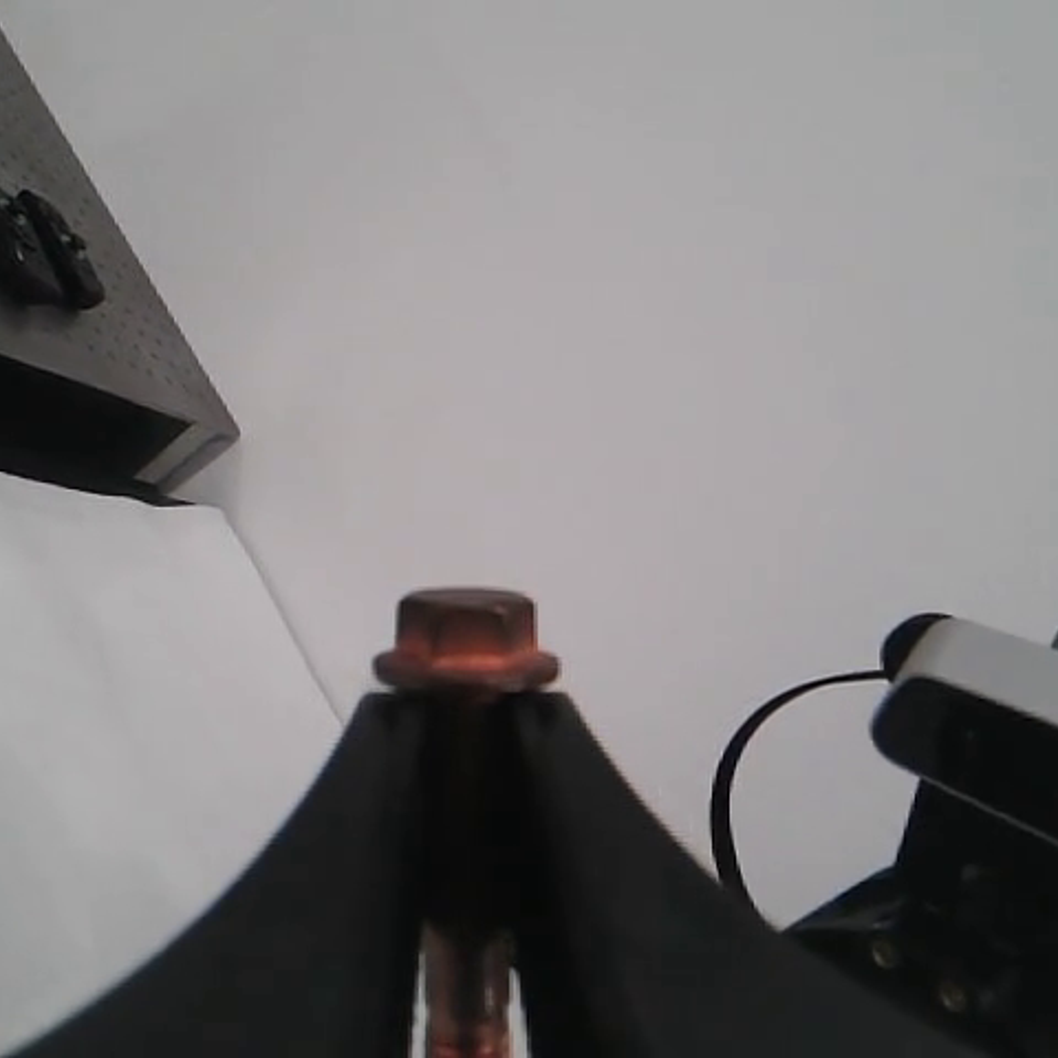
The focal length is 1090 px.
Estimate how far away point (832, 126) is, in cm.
75.4
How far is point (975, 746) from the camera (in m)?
0.181
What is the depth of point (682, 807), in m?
0.748
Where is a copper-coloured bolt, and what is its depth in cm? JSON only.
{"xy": [461, 638], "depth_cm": 11.0}
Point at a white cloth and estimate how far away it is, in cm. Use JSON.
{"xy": [36, 706], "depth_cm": 55.7}
